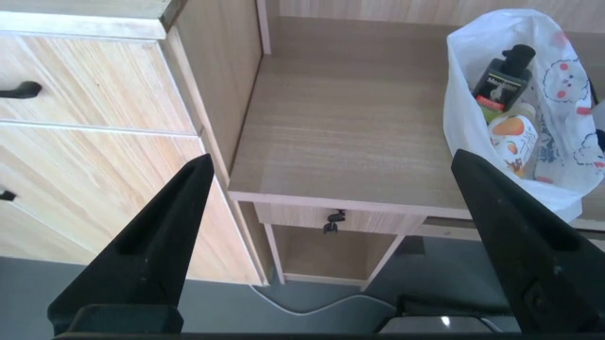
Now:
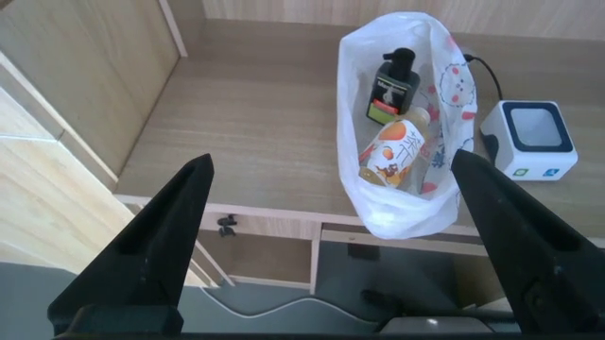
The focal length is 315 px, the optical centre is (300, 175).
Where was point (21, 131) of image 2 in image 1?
[165, 127]
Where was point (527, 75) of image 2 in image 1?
out of view
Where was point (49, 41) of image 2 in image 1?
[203, 36]
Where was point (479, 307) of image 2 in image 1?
hidden
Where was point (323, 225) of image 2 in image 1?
[427, 219]
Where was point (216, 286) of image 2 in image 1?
[267, 284]
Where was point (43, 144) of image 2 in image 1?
[180, 141]
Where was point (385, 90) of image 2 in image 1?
[495, 86]
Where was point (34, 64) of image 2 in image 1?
[196, 59]
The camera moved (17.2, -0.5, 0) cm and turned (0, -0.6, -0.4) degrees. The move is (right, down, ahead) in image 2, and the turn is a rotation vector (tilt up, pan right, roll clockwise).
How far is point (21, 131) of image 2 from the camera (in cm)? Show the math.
Same point in image 1: (165, 127)
Lens distortion: small
Without the rotation = (165, 127) rotated by (0, 0.6, 0.4) degrees = (169, 126)
Shift in x = 169 - 21 = 148 px
Pixels from centre = 169 - 300 = -131 px
Depth = (focal length × move right - pixels from centre × move ahead) / shift = (315 × 17.2 - (-131) × 0) / 148 = (5418 - 0) / 148 = 5418 / 148 = 36.6 cm
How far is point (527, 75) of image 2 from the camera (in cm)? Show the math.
Same point in image 1: out of view, so can't triangulate
Depth ≈ 59.8 cm
